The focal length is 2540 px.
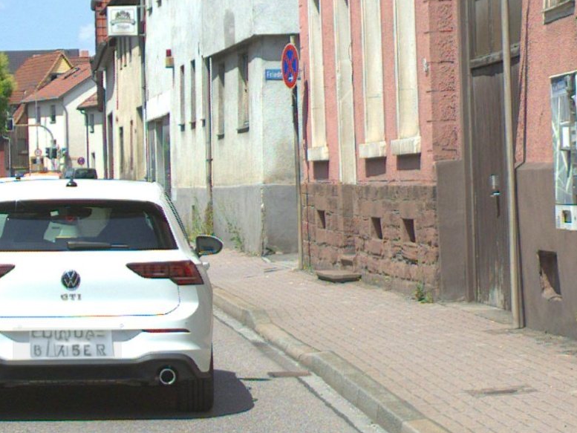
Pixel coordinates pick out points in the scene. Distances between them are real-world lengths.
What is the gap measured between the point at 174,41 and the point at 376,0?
98.5 feet

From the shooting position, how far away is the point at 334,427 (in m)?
15.1

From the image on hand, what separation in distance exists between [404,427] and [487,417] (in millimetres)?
696

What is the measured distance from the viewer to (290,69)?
3839 centimetres

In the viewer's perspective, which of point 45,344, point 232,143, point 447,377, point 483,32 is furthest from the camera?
point 232,143

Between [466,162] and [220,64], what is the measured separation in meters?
24.5

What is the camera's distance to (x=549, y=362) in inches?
680

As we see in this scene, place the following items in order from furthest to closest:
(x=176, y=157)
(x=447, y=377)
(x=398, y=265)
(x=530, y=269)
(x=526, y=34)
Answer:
1. (x=176, y=157)
2. (x=398, y=265)
3. (x=530, y=269)
4. (x=526, y=34)
5. (x=447, y=377)

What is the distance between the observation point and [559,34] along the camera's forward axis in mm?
19604

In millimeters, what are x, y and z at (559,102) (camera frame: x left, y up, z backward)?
(-2079, 873, -19518)

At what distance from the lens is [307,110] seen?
3845 cm

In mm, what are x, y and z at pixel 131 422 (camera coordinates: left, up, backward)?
(949, -1240, -15408)

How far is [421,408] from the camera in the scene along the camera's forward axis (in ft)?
49.1

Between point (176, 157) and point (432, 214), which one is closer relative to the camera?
point (432, 214)

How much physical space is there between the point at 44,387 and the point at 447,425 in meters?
2.48

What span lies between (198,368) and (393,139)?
13507 millimetres

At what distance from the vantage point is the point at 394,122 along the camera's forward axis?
2814 cm

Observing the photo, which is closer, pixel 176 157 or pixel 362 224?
pixel 362 224

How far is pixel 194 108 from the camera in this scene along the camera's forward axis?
179 ft

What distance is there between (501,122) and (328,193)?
965cm

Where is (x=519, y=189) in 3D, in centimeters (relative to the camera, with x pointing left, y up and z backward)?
(-207, 25, -2277)

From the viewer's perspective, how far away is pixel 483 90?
24.2m

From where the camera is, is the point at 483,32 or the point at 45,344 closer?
the point at 45,344
